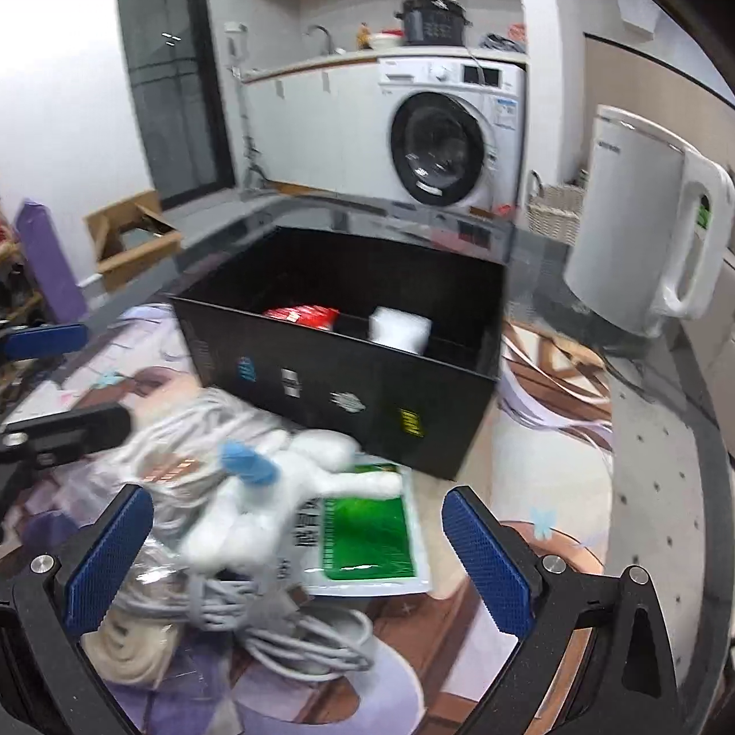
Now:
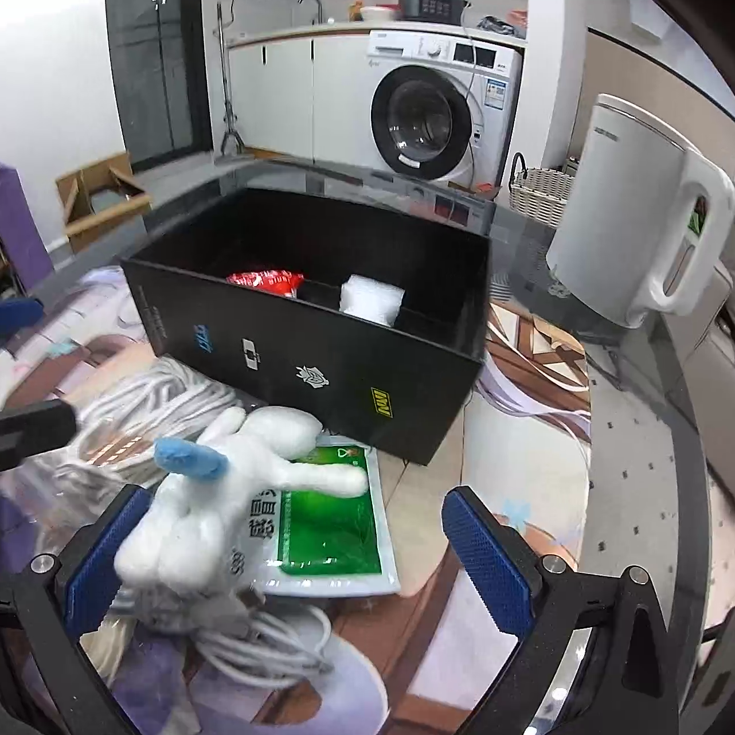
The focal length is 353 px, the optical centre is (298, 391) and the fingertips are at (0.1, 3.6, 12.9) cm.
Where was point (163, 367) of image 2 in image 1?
[211, 396]
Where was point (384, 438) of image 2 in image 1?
[417, 458]
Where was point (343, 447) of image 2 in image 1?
[379, 465]
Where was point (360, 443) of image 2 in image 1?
[395, 462]
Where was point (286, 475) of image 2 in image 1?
[329, 485]
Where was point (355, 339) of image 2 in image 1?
[386, 367]
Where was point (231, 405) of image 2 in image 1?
[276, 429]
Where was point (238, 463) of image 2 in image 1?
[288, 472]
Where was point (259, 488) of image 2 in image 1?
[307, 496]
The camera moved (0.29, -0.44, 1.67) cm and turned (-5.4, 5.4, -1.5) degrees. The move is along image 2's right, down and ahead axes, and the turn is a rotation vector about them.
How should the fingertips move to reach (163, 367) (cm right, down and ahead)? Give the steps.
Match in image 1: (211, 396)
Lens distortion: too large to triangulate
Depth by eye ≈ 17.9 cm
Right of the camera ≈ -7.3 cm
Down from the camera ≈ -1.3 cm
Offset = (right, down, depth) - fingertips = (-7.3, -1.3, 17.9) - (0.1, 3.6, 12.9) = (-7.4, -4.9, 5.0) cm
Would closing now pinch that exact spot? no
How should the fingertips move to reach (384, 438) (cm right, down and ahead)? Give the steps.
Match in image 1: (417, 458)
Lens distortion: too large to triangulate
Depth by eye ≈ 16.4 cm
Right of the camera = (x - centre x) · depth / focal length = (384 - 298) · 16.4 / 353 = 4.0 cm
Down from the camera = (y - centre y) · depth / focal length = (438 - 391) · 16.4 / 353 = 2.2 cm
Offset = (right, down, depth) - fingertips = (4.0, 2.2, 16.4) - (0.1, 3.6, 12.9) = (3.9, -1.4, 3.5) cm
Would closing now pinch that exact spot? no
